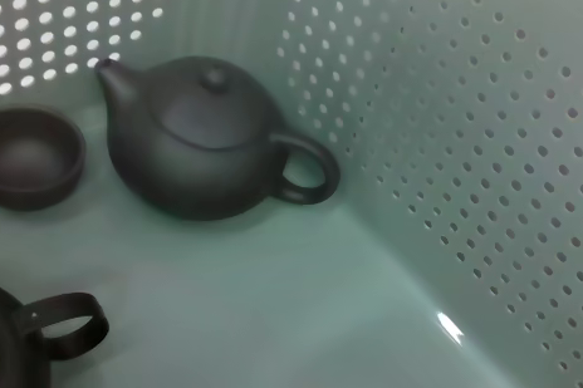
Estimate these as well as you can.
Query: If a vertical line swept across the image from left to right, which would it hit last: the small dark cup @ 24,151 or the dark teapot @ 200,143?
Result: The dark teapot.
Query: Suppose a toss meant for the dark teapot @ 200,143 hit the small dark cup @ 24,151 instead. Did it go wide to the left or right of the target, as seen by the camera?
Result: Left.
